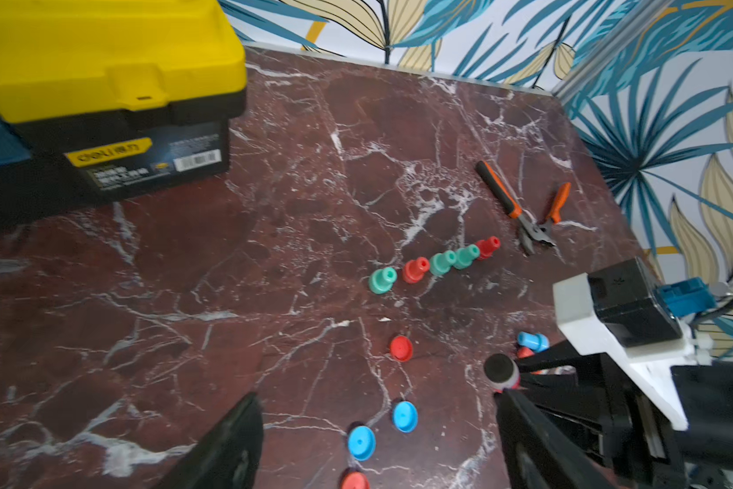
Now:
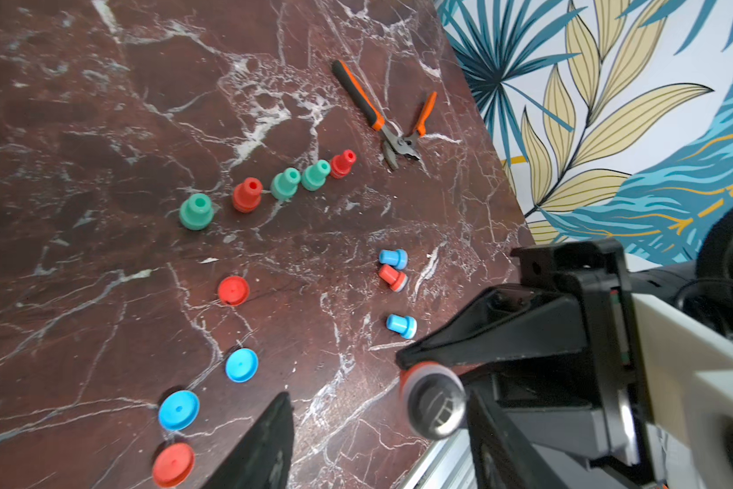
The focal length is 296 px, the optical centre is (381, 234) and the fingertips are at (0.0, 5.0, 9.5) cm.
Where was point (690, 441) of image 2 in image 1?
out of view
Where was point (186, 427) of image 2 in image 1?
[364, 460]
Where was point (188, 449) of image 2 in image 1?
[364, 481]
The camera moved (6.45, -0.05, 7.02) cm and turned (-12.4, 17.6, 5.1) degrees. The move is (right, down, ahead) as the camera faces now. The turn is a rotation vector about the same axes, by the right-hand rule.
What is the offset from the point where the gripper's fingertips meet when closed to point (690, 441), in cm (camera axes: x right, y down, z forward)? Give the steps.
In image 1: out of view, so can't triangulate
Estimated depth ≈ 8.7 cm
Right of the camera ≈ 9.1 cm
Down from the camera ≈ 5.7 cm
Offset = (right, down, depth) - fingertips = (9.1, 5.7, 8.7) - (0.0, 5.0, 9.5) = (9.1, 0.7, -0.8) cm
Between the fingers? no
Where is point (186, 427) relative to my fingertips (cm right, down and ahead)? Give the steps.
In image 1: (364, 460)
Lens distortion: small
With the camera's turn undone = (364, 460) rotated by (12.4, -17.6, -5.1) degrees = (293, 385)
Parallax in x = 293 - 186 = 107 px
Pixels from centre = 293 - 381 = -88 px
Depth = (focal length * move right - pixels from centre * move ahead) / parallax = (296 * 6.45 - (-88) * 7.02) / 107 = (1909.2 - (-617.76)) / 107 = 2526.96 / 107 = 23.6 cm
Right of the camera ≈ -15.6 cm
Down from the camera ≈ 14.4 cm
Offset = (right, down, depth) - fingertips = (-15.6, 14.4, 23.6) - (0.0, 5.0, 9.5) = (-15.6, 9.4, 14.1) cm
Between the fingers? no
